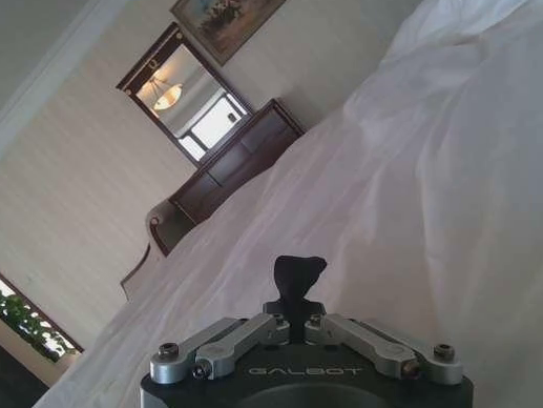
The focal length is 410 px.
Camera distance of the point at <420, 313>, in feet? Number only.
0.7
Determine whether the point at <95, 147> is located at a distance greater than 7 ft from the camera. Return a boolean.
True
I'd like to know which is nearer the camera: the point at <92, 121> or the point at <84, 388>.
point at <84, 388>
Would you say the point at <1, 225> sits under 6 ft away from the camera? Return a boolean.
False
What's the depth to the point at <62, 293>, in feet? Number only.
13.6
what is distance of the point at <9, 283> to the camera
Report lengths in feet. Number only.
13.7
Between the point at <62, 293> and the point at <84, 388>, how far is it, in feet? Number only.
12.9
